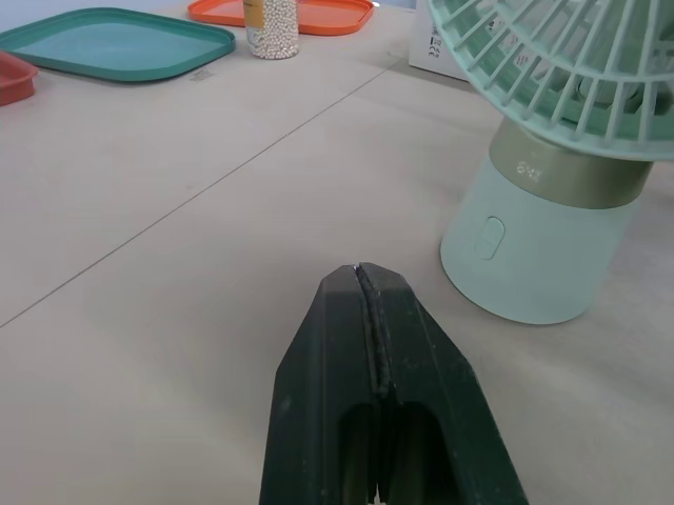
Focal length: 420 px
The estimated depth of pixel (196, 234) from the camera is 23 centimetres.
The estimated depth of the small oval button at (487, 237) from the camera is 19 centimetres.
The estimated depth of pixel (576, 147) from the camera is 13 centimetres.
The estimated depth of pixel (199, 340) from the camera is 18 centimetres.
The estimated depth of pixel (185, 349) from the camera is 18 centimetres.
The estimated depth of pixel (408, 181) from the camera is 28 centimetres.
